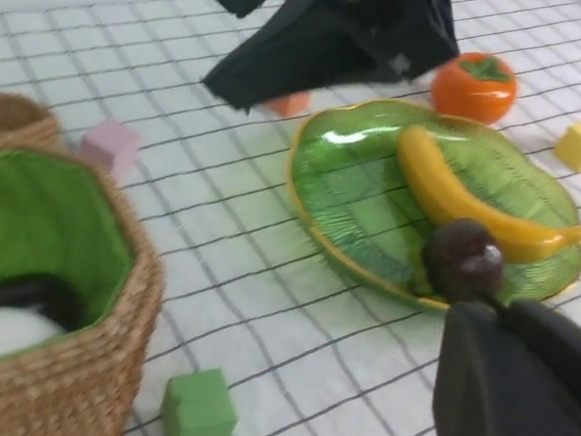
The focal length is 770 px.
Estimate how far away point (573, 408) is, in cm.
8.9
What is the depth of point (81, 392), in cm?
34.9
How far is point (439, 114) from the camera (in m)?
0.704
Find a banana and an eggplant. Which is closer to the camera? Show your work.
Banana: pixel (529, 240), depth: about 58.4 cm
Eggplant: pixel (42, 293), depth: about 44.0 cm
Depths: 44.0 < 58.4
Answer: eggplant
